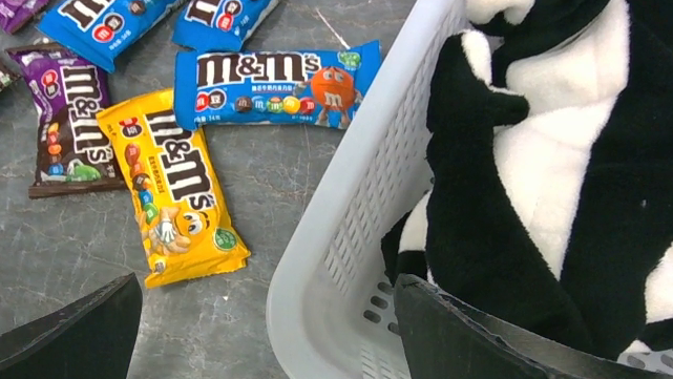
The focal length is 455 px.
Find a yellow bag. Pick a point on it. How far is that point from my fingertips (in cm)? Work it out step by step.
Where the fingertips would meet: at (266, 285), depth ≈ 15.0 cm
Yellow bag: at (169, 190), depth ≈ 27.2 cm
Ahead = object depth - fingertip depth = 27.2 - 15.0 = 12.2 cm
Right of the fingertips ≈ -5.9 cm
Down from the fingertips ≈ -4.3 cm
Total distance = sqrt(ahead^2 + right^2 + down^2) = sqrt(12.2^2 + (-5.9)^2 + (-4.3)^2) = 14.2 cm
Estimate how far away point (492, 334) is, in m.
0.091
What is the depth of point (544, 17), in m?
0.232
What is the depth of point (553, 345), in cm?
8.6
